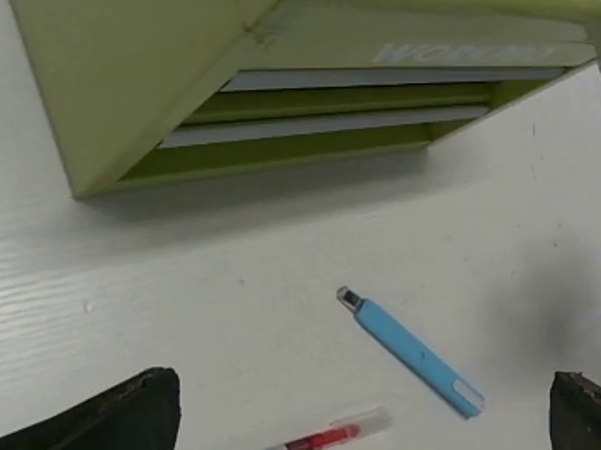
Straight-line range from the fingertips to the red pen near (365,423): 28.7 cm.
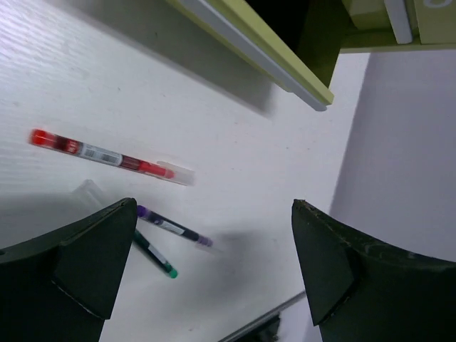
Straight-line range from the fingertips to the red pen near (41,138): 11.3 cm.
